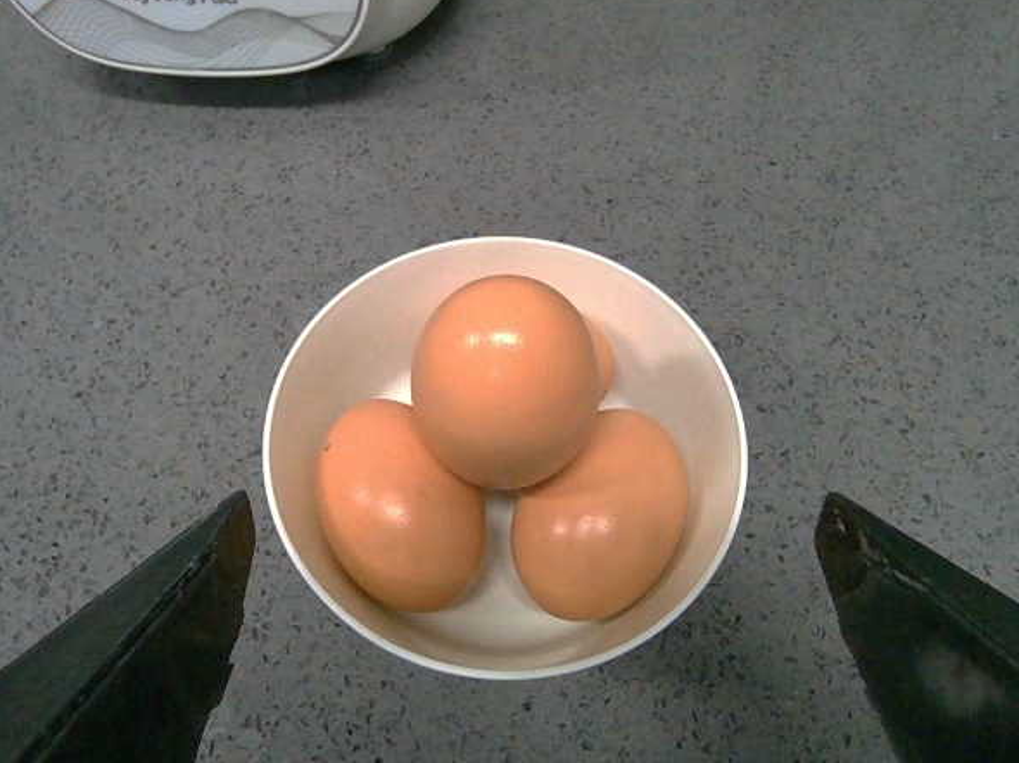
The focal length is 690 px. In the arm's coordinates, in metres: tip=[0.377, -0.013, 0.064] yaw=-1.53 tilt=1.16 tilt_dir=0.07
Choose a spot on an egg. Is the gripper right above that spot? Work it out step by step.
Egg: at (598, 529)
Where the gripper would land: (512, 652)
Gap right in the image ≈ 0.019 m
Gap up in the image ≈ 0.020 m
Image right, in the arm's axes = (cos(yaw), sin(yaw)) = (cos(-1.53), sin(-1.53)) = (0.041, -0.999)
Image up, in the arm's axes = (-sin(yaw), cos(yaw)) = (0.999, 0.041)
Move = gap right · image right + gap up · image up = 0.019 · (0.041, -0.999) + 0.020 · (0.999, 0.041) = (0.021, -0.018) m
Goal = tip + move = (0.377, -0.013) + (0.021, -0.018) = (0.398, -0.031) m
Length of the move = √(0.021² + (-0.018)²) = 0.028 m
Lined up (within 0.02 m)? 0.028 ≥ 0.02, so no
